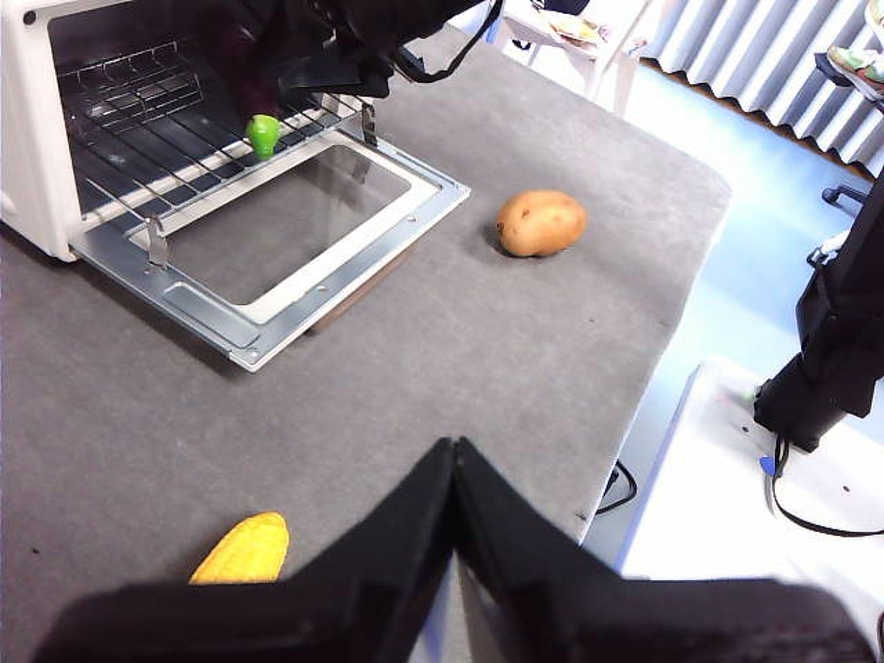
The width across the brown potato works out to 2.5 in.
Physically, the brown potato is about 3.5 in in length.
Seen from the camera, the table lies at a depth of 20.3 in.
The distance between the camera and the eggplant comes out to 20.1 in.
